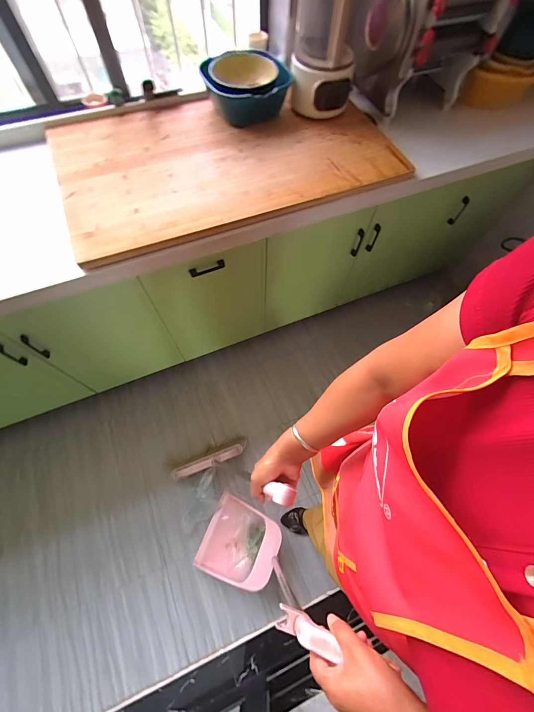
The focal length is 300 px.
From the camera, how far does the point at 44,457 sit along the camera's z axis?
50.70 inches

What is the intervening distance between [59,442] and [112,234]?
102.9 cm

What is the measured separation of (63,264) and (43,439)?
760 mm

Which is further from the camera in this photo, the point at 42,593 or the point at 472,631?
the point at 42,593

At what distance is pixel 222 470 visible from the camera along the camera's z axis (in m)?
1.213

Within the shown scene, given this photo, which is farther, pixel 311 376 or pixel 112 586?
pixel 311 376

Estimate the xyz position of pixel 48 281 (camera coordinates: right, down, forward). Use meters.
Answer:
(-0.840, -0.288, 1.153)

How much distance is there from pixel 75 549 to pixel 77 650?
29.9cm

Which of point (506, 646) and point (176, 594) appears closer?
point (506, 646)

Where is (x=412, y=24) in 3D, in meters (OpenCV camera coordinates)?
(0.428, -0.974, 0.878)

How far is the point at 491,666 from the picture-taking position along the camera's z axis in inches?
6.04

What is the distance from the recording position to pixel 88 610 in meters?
1.038

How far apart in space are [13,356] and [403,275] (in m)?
1.614

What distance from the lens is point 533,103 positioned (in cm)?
107.2

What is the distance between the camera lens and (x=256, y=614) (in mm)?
1058

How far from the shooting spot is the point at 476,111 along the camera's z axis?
1059mm

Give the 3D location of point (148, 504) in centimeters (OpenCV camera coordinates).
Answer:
(-46.1, 57.9, 116.8)

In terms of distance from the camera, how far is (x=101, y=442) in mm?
1320

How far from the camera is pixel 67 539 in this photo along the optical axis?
113.9cm

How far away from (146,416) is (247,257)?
890 mm

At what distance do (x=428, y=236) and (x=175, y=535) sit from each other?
5.209 feet

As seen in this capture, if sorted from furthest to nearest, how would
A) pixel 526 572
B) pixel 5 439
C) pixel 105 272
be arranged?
pixel 5 439 > pixel 105 272 > pixel 526 572

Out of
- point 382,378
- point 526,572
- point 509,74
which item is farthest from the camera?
point 509,74
